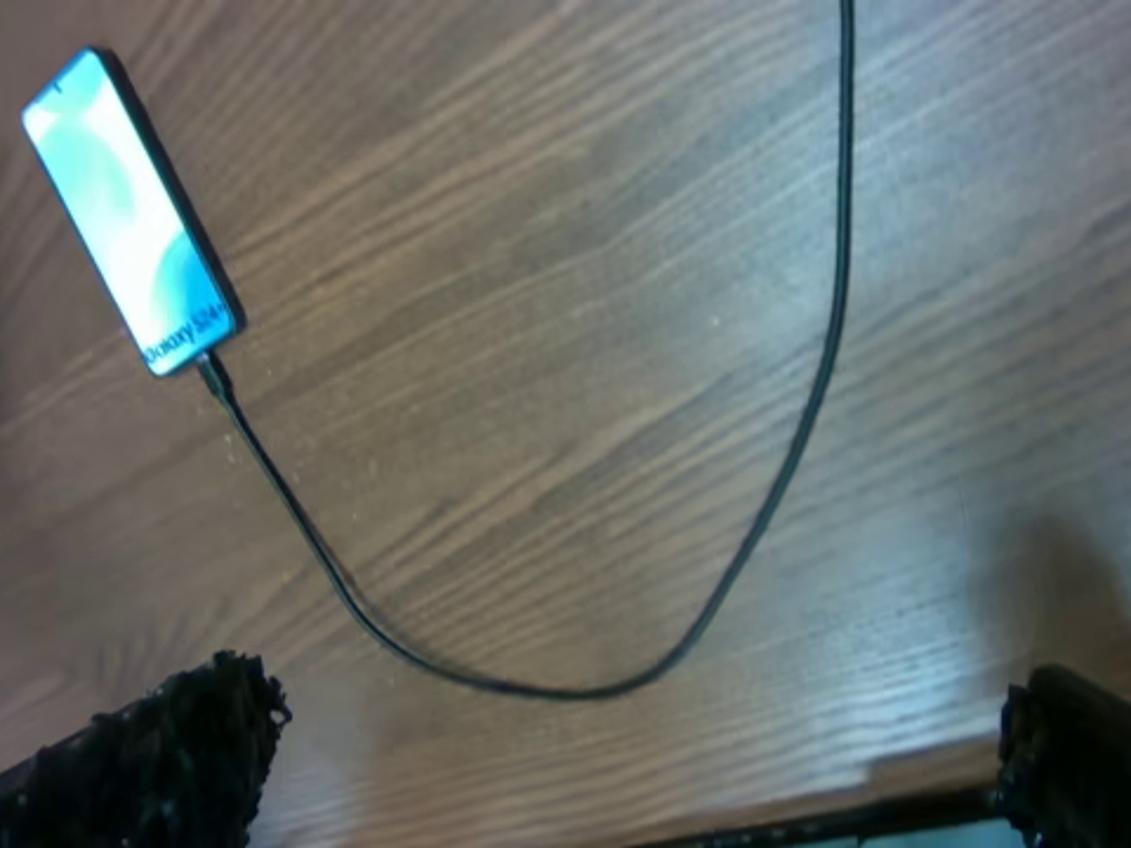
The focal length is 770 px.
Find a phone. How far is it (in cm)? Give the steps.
Pixel: (88, 128)
Opposite edges: (62, 74), (201, 352)
Size in pixels = sqrt((201 - 62)^2 + (352 - 74)^2) = 311 px
Actual size: about 15.6 cm
Distance = focal length * actual size / size in pixels = 770 * 15.6 / 311 = 38.6 cm
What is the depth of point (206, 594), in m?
0.459
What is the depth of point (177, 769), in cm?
7.5
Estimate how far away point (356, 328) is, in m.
0.375
